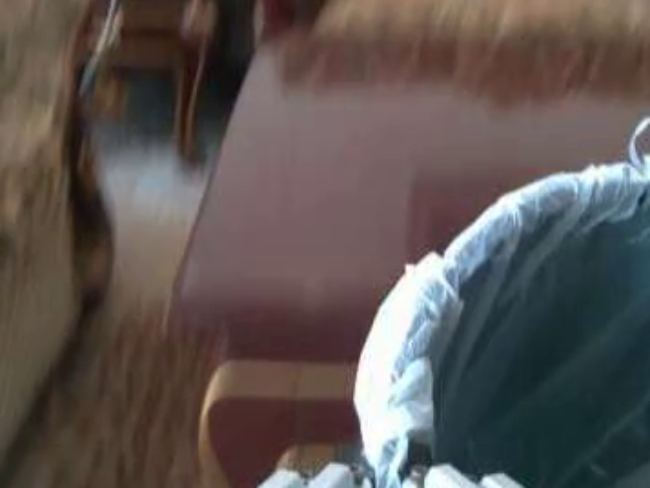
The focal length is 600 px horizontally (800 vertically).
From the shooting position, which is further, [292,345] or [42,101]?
[42,101]

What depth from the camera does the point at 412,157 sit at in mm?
807

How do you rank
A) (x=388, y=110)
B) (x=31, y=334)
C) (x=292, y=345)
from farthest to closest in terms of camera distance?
(x=31, y=334), (x=388, y=110), (x=292, y=345)

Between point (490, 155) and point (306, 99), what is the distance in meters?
0.306

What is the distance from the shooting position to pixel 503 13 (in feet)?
5.586

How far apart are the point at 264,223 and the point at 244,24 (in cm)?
119.6

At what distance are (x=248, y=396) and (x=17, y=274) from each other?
1.795 ft

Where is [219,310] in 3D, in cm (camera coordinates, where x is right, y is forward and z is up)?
(-11.2, 62.5, -5.2)

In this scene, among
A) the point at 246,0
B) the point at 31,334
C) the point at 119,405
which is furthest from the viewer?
the point at 246,0

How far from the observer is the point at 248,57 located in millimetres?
1821

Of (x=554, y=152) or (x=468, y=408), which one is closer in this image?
(x=468, y=408)

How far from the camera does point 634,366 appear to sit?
0.273m

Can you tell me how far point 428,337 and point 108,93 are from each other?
4.665 ft

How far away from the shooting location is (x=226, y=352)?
654 millimetres

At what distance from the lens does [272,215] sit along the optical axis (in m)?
0.690

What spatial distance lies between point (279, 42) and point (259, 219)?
0.557 metres

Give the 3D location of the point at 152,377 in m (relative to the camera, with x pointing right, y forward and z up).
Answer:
(-0.377, 1.291, -0.218)

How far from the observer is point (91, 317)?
56.59 inches

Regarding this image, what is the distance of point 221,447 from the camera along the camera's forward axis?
72.0cm

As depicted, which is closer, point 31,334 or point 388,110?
point 388,110

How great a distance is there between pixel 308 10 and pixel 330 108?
0.874 meters

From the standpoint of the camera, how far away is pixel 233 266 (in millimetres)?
635

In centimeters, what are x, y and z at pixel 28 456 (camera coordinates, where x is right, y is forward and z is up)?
(-56.0, 112.2, -30.0)
